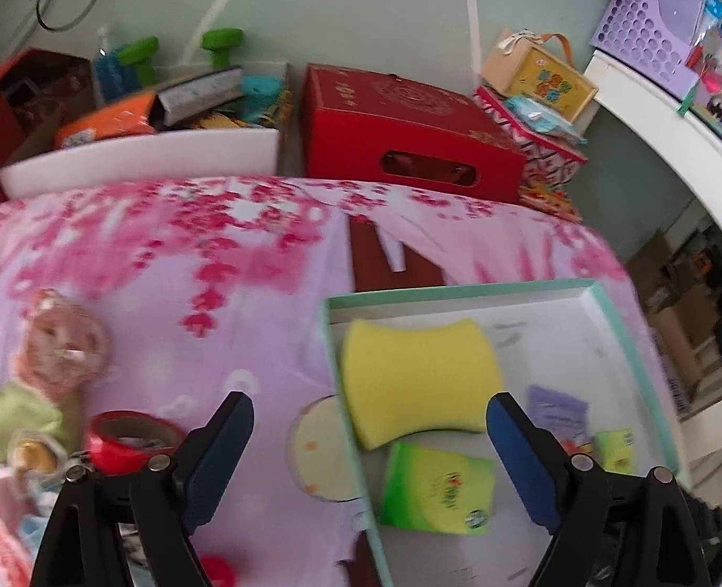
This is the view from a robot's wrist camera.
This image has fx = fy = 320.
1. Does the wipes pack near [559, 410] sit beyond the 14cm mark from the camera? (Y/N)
Y
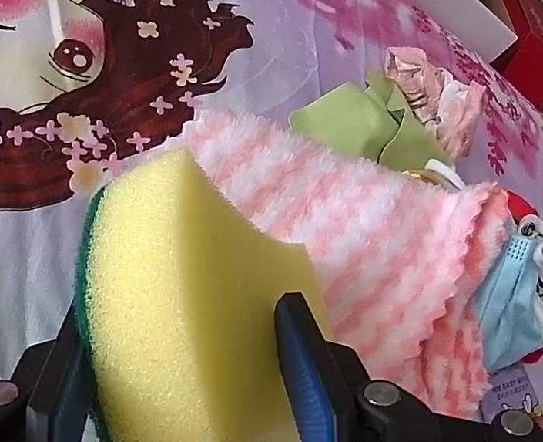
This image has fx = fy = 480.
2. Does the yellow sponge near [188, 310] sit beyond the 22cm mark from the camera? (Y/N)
N
